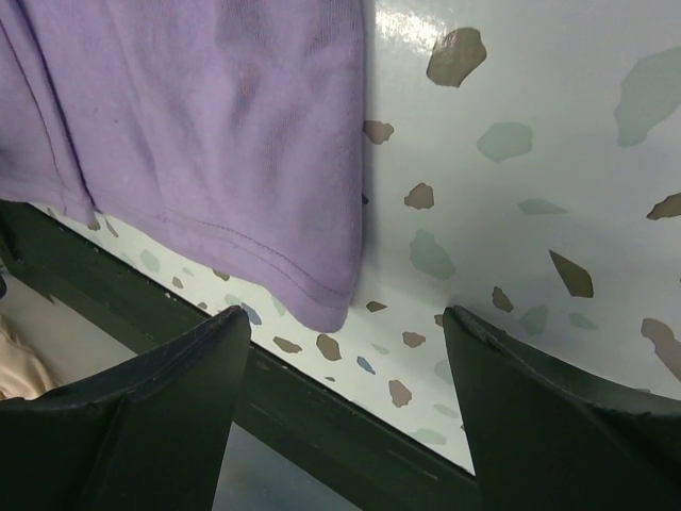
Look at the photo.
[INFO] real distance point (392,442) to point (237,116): 180 mm
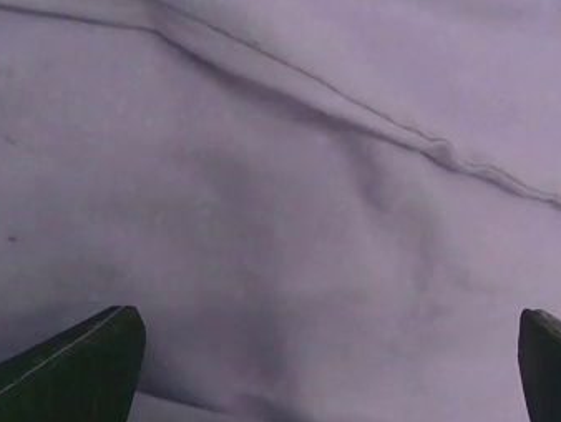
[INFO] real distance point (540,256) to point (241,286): 115 mm
